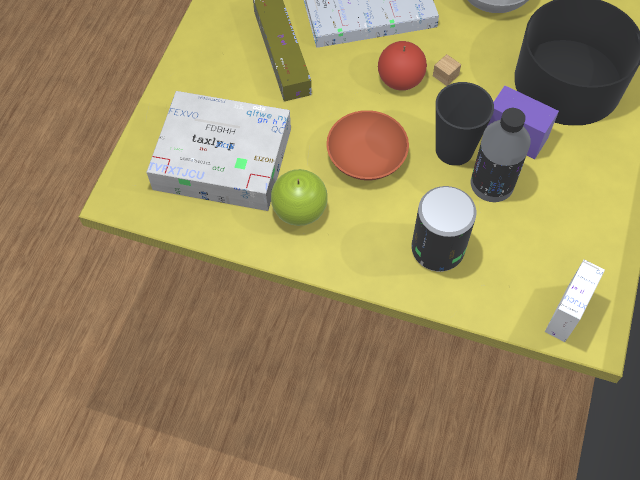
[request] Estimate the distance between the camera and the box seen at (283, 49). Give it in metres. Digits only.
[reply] 1.31
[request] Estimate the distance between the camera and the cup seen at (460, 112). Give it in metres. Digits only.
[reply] 1.23
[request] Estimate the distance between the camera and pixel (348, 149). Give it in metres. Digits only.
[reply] 1.26
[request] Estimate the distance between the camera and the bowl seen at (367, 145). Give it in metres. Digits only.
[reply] 1.26
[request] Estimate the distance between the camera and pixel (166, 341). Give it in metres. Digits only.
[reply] 2.10
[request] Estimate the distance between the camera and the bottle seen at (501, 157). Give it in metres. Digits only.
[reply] 1.12
